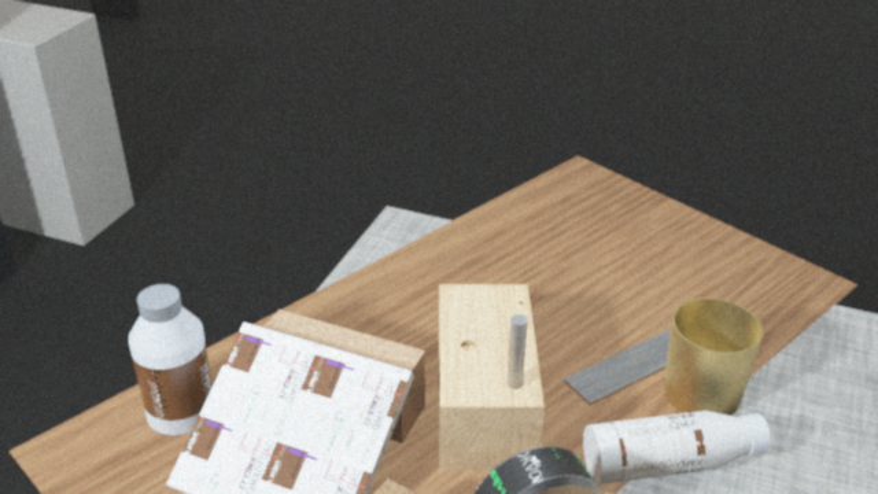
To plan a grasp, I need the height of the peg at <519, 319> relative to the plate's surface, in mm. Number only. 60
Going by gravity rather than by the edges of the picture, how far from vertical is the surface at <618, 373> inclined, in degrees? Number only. 90
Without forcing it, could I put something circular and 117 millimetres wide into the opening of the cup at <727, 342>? No
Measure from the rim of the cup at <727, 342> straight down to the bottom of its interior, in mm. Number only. 70
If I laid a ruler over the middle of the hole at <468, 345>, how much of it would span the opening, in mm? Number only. 12
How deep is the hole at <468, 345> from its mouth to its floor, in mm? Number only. 6
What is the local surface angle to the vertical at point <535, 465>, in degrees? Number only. 86
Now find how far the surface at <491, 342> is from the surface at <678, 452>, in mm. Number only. 159
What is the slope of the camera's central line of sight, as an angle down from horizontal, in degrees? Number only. 35
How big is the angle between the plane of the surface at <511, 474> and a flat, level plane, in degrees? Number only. 27
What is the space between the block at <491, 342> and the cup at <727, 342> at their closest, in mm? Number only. 108
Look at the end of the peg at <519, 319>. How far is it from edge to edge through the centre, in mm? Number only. 12
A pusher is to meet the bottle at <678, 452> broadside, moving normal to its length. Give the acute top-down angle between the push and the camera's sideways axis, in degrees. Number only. 80
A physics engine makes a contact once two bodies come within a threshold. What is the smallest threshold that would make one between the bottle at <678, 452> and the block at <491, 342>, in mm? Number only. 34
